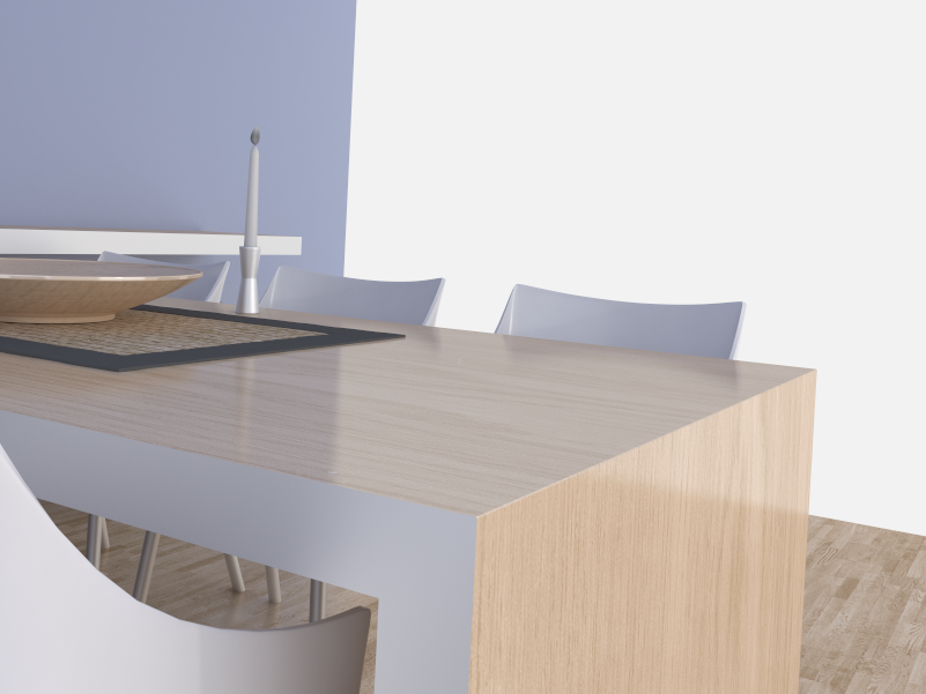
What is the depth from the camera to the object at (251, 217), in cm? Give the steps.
Edge pixels: (251, 132), (247, 315)
Actual span parallel to the image plane ≈ 33.9 cm
Span in the image = √((251 - 247)² + (315 - 132)²) = 183 px
Focal length ≈ 1030 px
Distance = focal length × actual span / span in the image = 1030 × 33.9 / 183 = 190.8 cm
